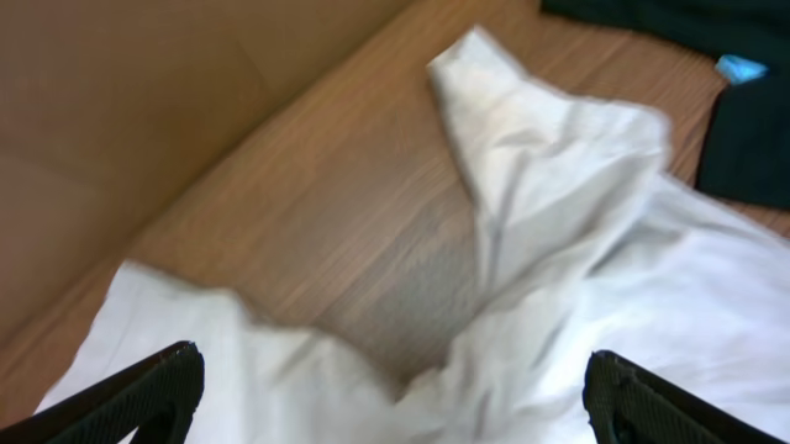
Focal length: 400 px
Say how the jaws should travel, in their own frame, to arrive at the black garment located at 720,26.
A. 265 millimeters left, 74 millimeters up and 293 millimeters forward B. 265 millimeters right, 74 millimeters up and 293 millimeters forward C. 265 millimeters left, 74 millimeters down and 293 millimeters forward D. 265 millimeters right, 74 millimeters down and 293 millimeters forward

B. 265 millimeters right, 74 millimeters up and 293 millimeters forward

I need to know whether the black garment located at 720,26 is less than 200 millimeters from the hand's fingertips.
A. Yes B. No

B. No

